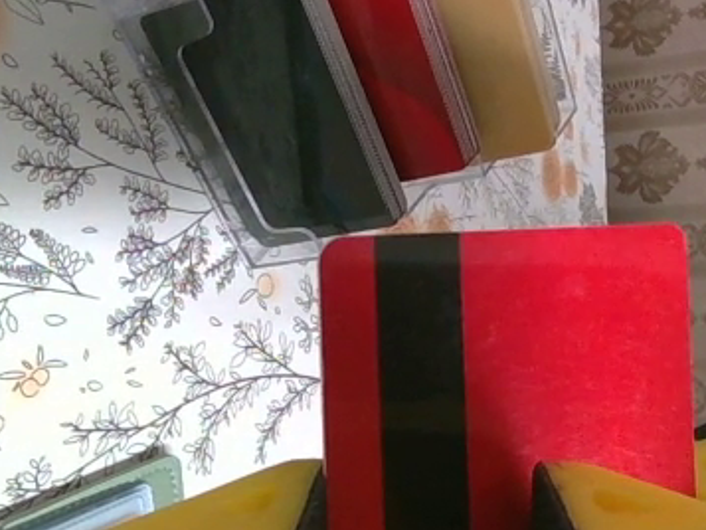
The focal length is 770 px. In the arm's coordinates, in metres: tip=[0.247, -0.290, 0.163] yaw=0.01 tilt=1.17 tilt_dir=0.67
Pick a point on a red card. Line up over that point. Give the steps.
Red card: at (489, 356)
Going straight down, the gripper lands at: (438, 496)
Offset right in the image ≈ 0.000 m
Offset up in the image ≈ 0.017 m
Image right, in the arm's axes = (cos(yaw), sin(yaw)) = (cos(0.01), sin(0.01)) = (1.000, 0.010)
Image up, in the arm's axes = (-sin(yaw), cos(yaw)) = (-0.010, 1.000)
Move = offset right · image right + offset up · image up = 0.000 · (1.000, 0.010) + 0.017 · (-0.010, 1.000) = (0.000, 0.017) m
Target = tip + move = (0.247, -0.290) + (0.000, 0.017) = (0.247, -0.273) m
Length of the move = √(0.000² + 0.017²) = 0.017 m
Lined up before the move (within 0.02 m)? 0.017 < 0.02, so yes
